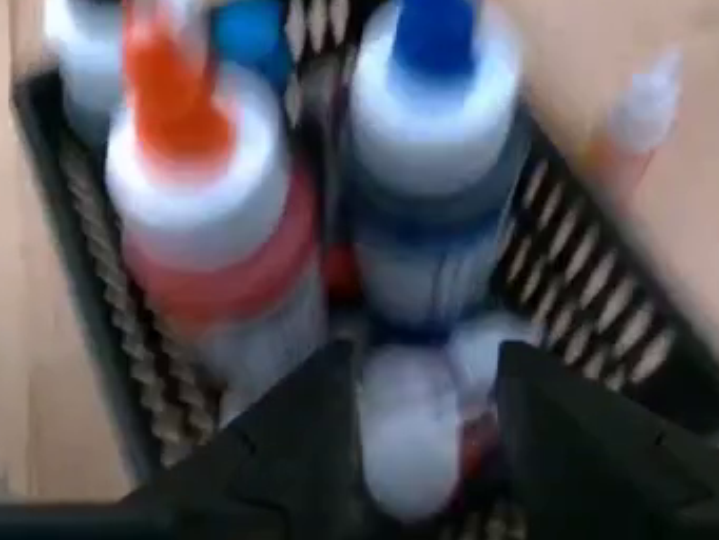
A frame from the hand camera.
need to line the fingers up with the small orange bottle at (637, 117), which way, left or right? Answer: right
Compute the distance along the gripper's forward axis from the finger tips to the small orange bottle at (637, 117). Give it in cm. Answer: ~8.7 cm
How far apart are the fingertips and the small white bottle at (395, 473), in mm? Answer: ~52 mm
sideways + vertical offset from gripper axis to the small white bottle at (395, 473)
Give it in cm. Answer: 0.4 cm left; 4.2 cm down
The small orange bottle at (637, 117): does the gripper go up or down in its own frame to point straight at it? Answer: up
